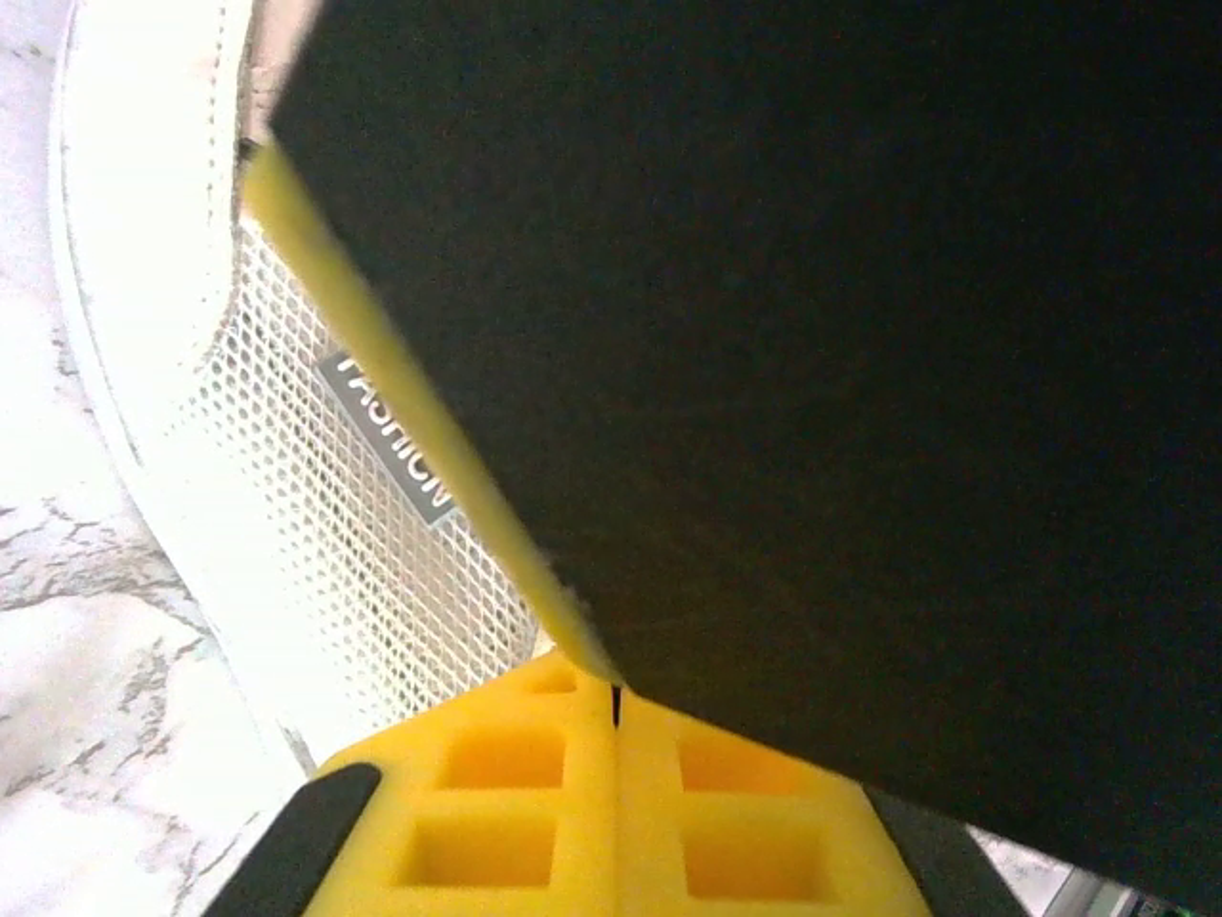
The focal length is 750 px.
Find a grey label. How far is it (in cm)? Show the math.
Position in the image: (371, 421)
Edge pixels: (329, 355), (442, 516)
Apparent size = √((442 − 329)² + (516 − 355)²) = 197 px
True size ≈ 2.6 cm
Depth = focal length × true size ÷ apparent size = 750 × 2.6 ÷ 197 = 9.9 cm
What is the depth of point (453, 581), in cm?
10.1
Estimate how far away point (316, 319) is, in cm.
10.0
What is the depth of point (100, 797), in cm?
11.6
